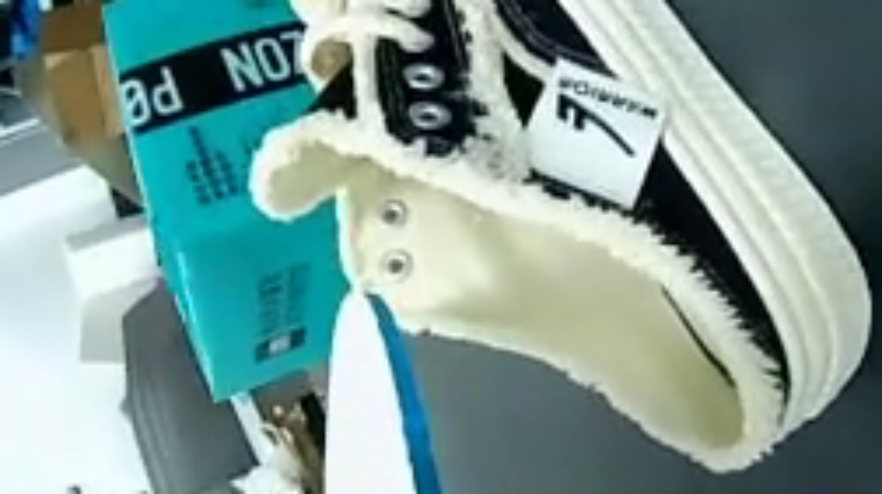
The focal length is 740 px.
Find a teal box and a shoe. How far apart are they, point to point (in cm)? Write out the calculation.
Teal box: at (204, 50), depth ≈ 47.8 cm
Shoe: at (554, 183), depth ≈ 19.2 cm
Gap in the image plane ≈ 25.8 cm
Depth gap = 47.8 − 19.2 = 28.6 cm
Total distance = √(gap in the image plane² + depth gap²) = √(25.8² + 28.6²) = 38.5 cm
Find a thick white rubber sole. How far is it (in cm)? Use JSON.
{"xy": [803, 268], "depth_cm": 18.3}
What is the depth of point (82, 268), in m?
2.978
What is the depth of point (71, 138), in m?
1.924
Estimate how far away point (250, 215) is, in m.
0.432
